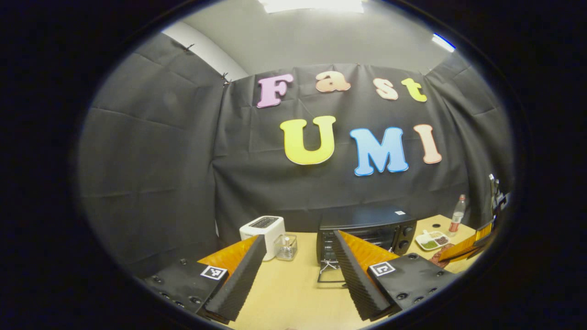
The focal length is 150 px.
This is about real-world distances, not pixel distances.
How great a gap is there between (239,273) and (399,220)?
518 millimetres

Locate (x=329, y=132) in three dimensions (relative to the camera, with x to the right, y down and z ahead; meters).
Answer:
(0.223, -0.255, 0.876)

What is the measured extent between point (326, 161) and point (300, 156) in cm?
16.1

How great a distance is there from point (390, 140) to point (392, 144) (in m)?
0.026

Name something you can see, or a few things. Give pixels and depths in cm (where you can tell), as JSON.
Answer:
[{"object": "black electric oven", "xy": [367, 227], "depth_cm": 39.7}, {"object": "white toaster", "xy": [263, 228], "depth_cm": 55.0}, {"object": "small glass holder", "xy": [286, 247]}]

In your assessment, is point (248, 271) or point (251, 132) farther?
point (251, 132)

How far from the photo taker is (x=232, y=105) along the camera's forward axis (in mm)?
1066

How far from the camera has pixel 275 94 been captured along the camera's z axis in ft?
3.396

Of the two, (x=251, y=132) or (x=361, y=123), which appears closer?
(x=361, y=123)

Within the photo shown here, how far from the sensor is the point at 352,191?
798 mm

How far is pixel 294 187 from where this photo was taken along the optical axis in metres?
0.873

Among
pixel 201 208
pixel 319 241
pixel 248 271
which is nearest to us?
pixel 248 271

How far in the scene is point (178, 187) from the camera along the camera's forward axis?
638 millimetres

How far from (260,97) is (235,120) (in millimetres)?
298

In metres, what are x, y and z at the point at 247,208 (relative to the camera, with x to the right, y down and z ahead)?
(-0.309, 0.310, 0.927)

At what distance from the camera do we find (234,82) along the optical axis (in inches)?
44.52

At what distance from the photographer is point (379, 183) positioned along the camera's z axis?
0.763 meters

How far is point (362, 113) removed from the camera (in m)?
0.854
